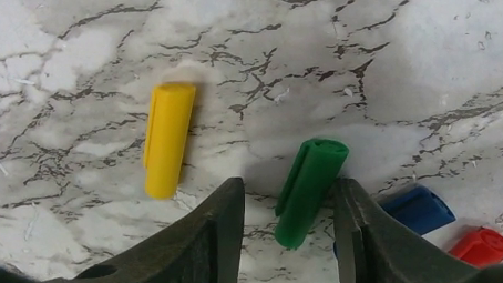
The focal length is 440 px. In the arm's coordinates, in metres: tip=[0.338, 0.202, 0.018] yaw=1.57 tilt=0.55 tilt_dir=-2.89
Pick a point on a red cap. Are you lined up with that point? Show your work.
Red cap: at (482, 248)
Where the gripper would land: (288, 186)
Gap right in the image ≈ 0.065 m
Gap up in the image ≈ -0.017 m
Image right, in the arm's axes = (cos(yaw), sin(yaw)) = (cos(1.57), sin(1.57)) = (0.001, 1.000)
Image up, in the arm's axes = (-sin(yaw), cos(yaw)) = (-1.000, 0.001)
Move = gap right · image right + gap up · image up = 0.065 · (0.001, 1.000) + (-0.017) · (-1.000, 0.001) = (0.017, 0.065) m
Target = tip + move = (0.338, 0.202) + (0.017, 0.065) = (0.355, 0.267) m
Distance to move = √(0.017² + 0.065²) = 0.067 m
Lined up (within 0.02 m)? 0.067 ≥ 0.02, so no
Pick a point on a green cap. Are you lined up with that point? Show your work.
Green cap: at (320, 159)
Where the gripper would land: (288, 186)
Gap right in the image ≈ 0.011 m
Gap up in the image ≈ 0.012 m
Image right, in the arm's axes = (cos(yaw), sin(yaw)) = (cos(1.57), sin(1.57)) = (0.001, 1.000)
Image up, in the arm's axes = (-sin(yaw), cos(yaw)) = (-1.000, 0.001)
Move = gap right · image right + gap up · image up = 0.011 · (0.001, 1.000) + 0.012 · (-1.000, 0.001) = (-0.012, 0.011) m
Target = tip + move = (0.338, 0.202) + (-0.012, 0.011) = (0.326, 0.213) m
Distance to move = √((-0.012)² + 0.011²) = 0.016 m
Lined up (within 0.02 m)? 0.016 < 0.02, so yes
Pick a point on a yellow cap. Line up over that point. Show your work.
Yellow cap: at (172, 98)
Where the gripper would land: (288, 186)
Gap right in the image ≈ -0.035 m
Gap up in the image ≈ 0.031 m
Image right, in the arm's axes = (cos(yaw), sin(yaw)) = (cos(1.57), sin(1.57)) = (0.001, 1.000)
Image up, in the arm's axes = (-sin(yaw), cos(yaw)) = (-1.000, 0.001)
Move = gap right · image right + gap up · image up = -0.035 · (0.001, 1.000) + 0.031 · (-1.000, 0.001) = (-0.031, -0.035) m
Target = tip + move = (0.338, 0.202) + (-0.031, -0.035) = (0.307, 0.167) m
Distance to move = √((-0.031)² + (-0.035)²) = 0.047 m
Lined up already (within 0.02 m)? 0.047 ≥ 0.02, so no
